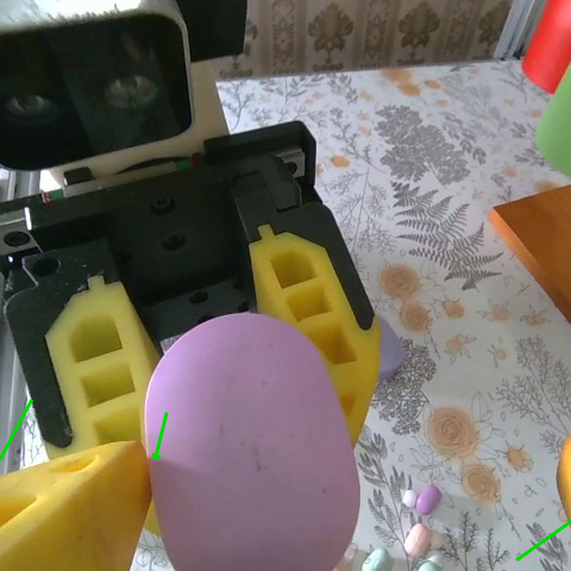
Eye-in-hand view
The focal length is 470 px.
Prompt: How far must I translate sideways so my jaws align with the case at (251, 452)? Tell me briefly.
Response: Estimate: 0.8 inches to the left.

